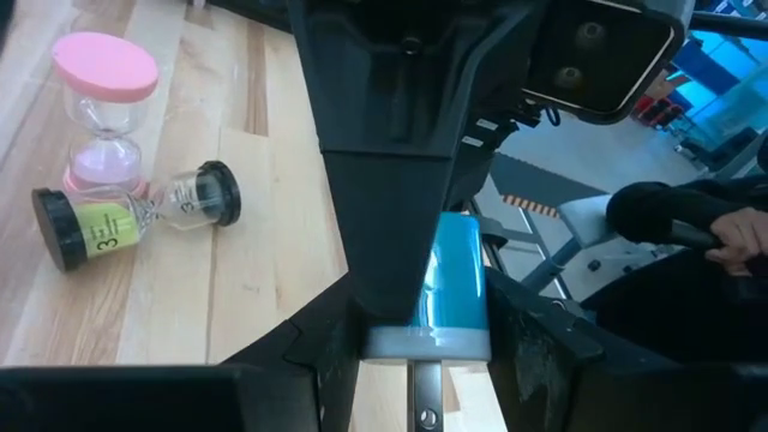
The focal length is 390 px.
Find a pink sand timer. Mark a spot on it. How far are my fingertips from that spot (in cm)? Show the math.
Where the fingertips would meet: at (422, 287), depth: about 11.0 cm
Pink sand timer: at (105, 66), depth: about 19.2 cm
Ahead = object depth - fingertip depth = 19.2 - 11.0 = 8.2 cm
Right of the fingertips: about -15.1 cm
Down from the fingertips: about -9.6 cm
Straight-line distance = sqrt(ahead^2 + right^2 + down^2) = sqrt(8.2^2 + (-15.1)^2 + (-9.6)^2) = 19.7 cm
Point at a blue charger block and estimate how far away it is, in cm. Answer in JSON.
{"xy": [444, 336], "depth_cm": 8.4}
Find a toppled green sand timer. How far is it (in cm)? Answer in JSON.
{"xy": [94, 221], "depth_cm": 20.6}
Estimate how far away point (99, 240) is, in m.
0.21
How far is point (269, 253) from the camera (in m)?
0.29
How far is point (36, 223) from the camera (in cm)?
22.4
